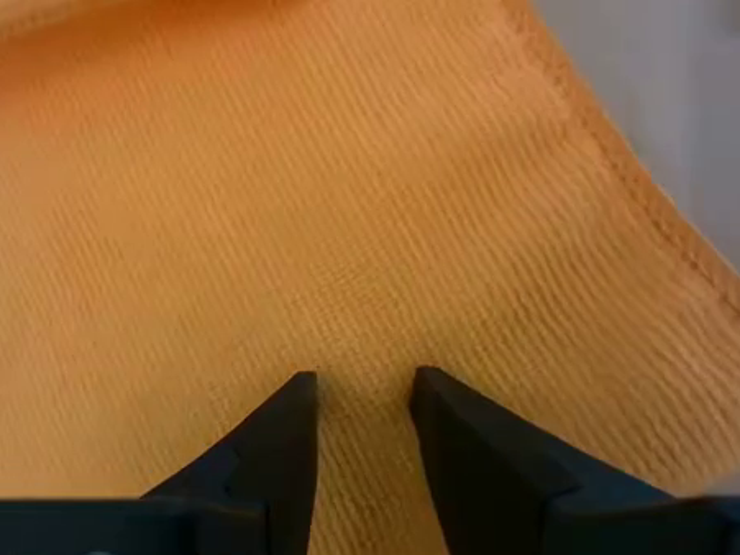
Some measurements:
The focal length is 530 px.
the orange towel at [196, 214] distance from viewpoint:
12 cm
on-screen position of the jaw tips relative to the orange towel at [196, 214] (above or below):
below
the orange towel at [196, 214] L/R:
left
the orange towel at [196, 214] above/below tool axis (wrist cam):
up 3 cm
